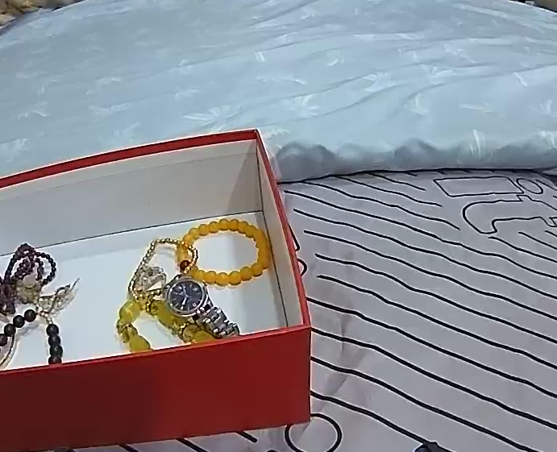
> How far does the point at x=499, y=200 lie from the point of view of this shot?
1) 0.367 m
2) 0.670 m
1
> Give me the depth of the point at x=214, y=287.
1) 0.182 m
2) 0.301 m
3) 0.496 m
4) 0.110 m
2
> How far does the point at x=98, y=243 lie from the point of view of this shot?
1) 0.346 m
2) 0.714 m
1
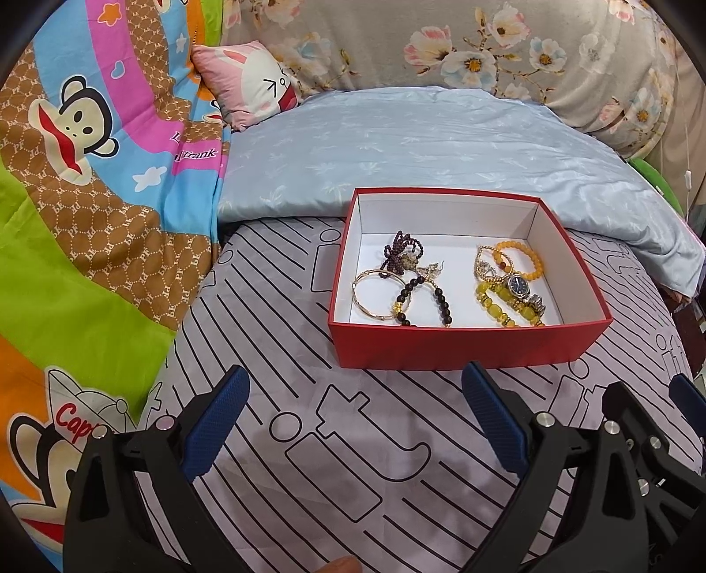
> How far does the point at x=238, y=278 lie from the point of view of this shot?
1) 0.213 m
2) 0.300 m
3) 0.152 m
2
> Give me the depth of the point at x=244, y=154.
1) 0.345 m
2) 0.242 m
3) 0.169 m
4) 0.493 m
4
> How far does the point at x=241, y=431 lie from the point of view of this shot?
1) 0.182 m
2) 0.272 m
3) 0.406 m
1
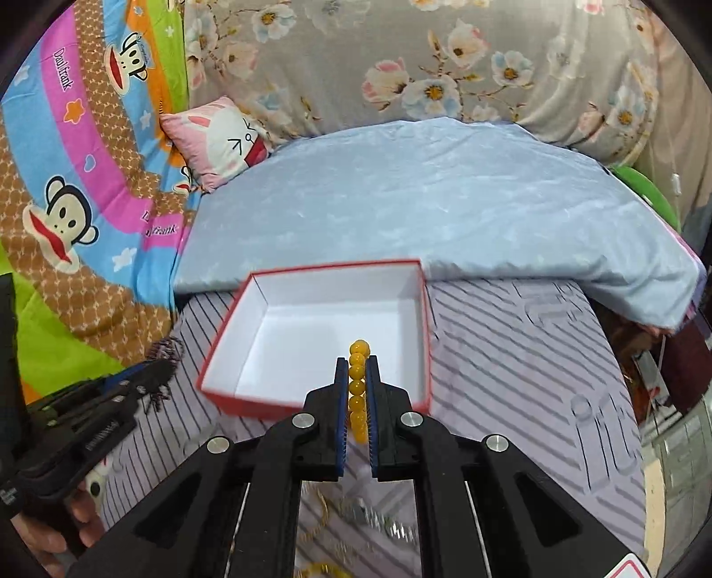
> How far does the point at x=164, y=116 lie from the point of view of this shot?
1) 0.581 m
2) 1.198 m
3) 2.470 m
1
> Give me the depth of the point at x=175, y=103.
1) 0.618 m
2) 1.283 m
1
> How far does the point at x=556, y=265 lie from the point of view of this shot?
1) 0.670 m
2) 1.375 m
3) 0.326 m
3
